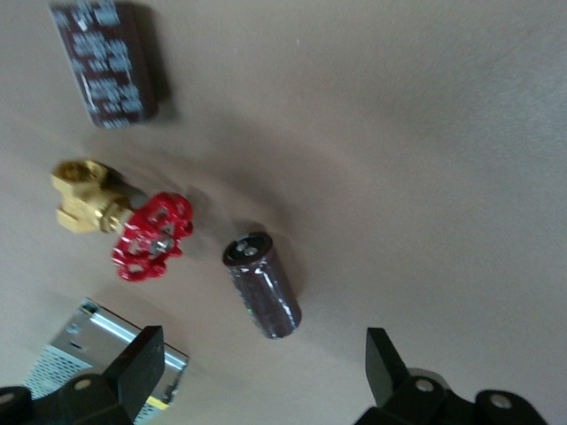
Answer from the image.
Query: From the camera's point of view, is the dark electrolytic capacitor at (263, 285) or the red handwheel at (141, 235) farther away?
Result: dark electrolytic capacitor
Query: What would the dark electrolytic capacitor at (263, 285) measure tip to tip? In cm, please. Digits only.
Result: 6.5
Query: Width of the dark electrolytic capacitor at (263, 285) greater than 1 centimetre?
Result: Yes.
